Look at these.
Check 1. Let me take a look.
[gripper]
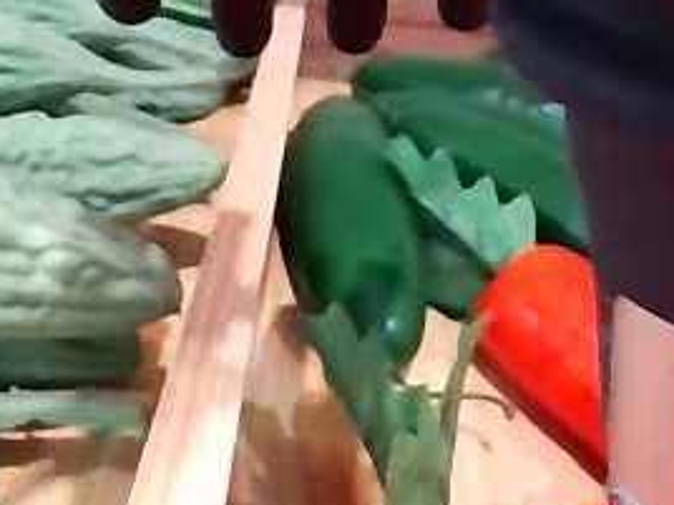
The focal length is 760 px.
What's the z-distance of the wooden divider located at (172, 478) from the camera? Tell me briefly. About 14.1 cm from the camera.
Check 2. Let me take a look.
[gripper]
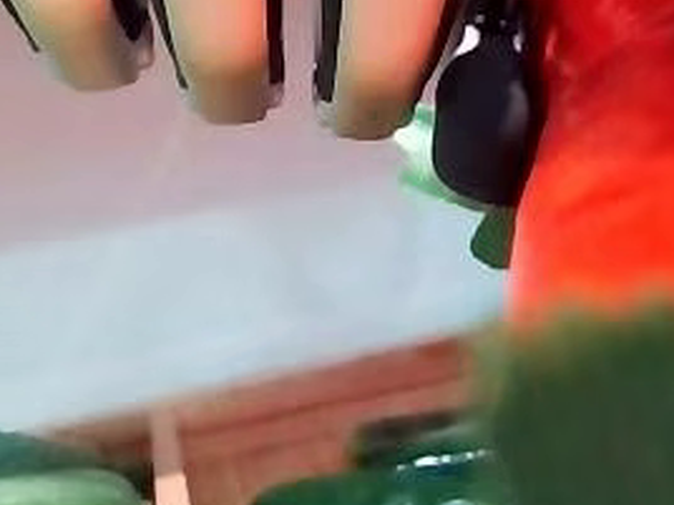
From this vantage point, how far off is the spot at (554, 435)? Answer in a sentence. The camera is 8.8 cm from the spot at (554, 435).
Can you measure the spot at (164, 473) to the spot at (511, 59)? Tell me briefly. Just about 36.3 cm.
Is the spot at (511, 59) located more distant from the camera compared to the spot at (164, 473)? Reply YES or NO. NO
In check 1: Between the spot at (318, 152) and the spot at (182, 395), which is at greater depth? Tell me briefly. Probably the spot at (318, 152).
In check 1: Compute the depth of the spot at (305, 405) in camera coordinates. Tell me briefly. Around 22.8 cm.
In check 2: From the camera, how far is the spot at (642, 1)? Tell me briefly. 10.2 cm.
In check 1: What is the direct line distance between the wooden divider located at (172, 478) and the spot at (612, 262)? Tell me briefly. Somewhere around 9.9 cm.
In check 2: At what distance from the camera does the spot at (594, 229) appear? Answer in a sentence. The camera is 8.9 cm from the spot at (594, 229).
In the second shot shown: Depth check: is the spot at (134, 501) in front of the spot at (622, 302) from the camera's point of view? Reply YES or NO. NO
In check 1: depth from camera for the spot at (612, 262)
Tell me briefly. Somewhere near 7.0 cm.
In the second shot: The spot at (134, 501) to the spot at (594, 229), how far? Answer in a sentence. It's about 35.2 cm.
